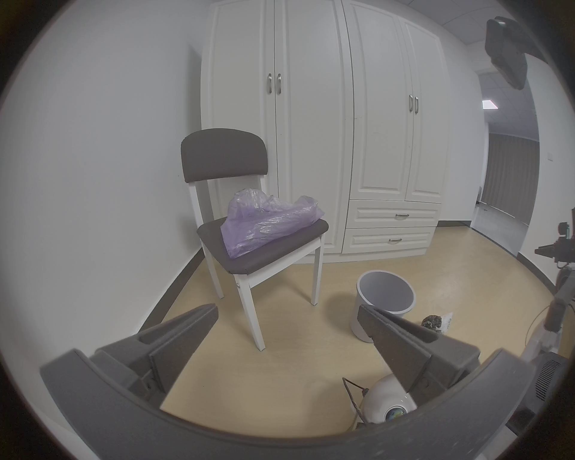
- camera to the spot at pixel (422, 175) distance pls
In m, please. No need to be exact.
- 0.76 metres
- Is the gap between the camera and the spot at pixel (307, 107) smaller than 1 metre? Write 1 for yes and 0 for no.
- 1
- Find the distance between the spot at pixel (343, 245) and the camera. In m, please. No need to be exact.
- 0.97 metres
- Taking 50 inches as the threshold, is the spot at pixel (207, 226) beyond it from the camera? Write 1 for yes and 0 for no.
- 0
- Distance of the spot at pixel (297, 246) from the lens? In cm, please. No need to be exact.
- 43 centimetres
